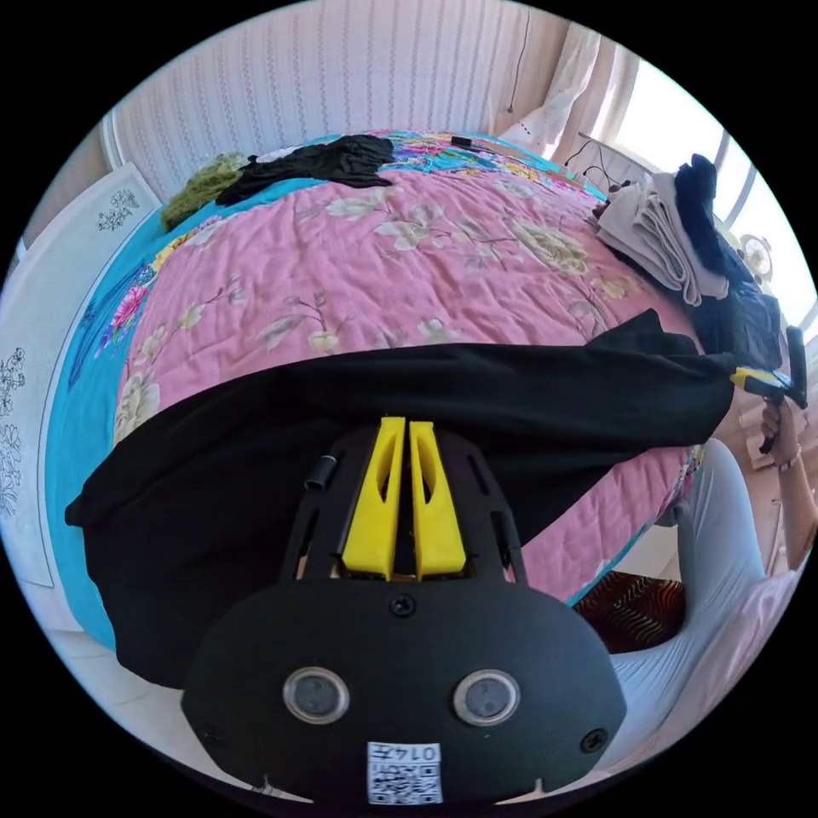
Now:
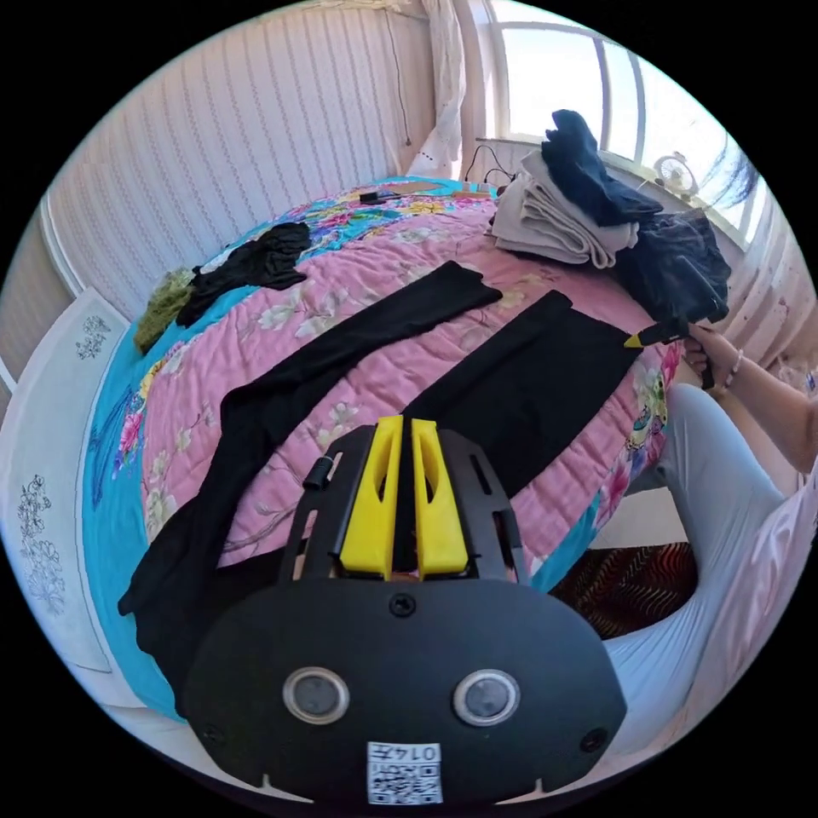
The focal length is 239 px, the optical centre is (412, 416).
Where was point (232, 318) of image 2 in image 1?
[289, 201]
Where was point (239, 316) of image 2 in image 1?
[299, 200]
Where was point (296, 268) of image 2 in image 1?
[379, 174]
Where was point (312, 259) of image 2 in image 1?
[398, 171]
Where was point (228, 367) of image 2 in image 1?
[276, 246]
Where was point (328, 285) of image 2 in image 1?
[420, 197]
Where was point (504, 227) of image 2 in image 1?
[612, 222]
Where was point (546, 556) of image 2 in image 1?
[607, 560]
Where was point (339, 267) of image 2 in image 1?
[434, 186]
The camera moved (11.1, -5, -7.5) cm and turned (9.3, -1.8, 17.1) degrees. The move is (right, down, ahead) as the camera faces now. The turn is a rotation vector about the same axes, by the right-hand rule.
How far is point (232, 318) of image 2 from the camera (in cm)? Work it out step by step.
In image 1: (289, 201)
Lens distortion: too large to triangulate
Depth by eye ~ 53.4 cm
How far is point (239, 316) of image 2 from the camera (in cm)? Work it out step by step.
In image 1: (299, 200)
Lens distortion: too large to triangulate
Depth by eye ~ 52.4 cm
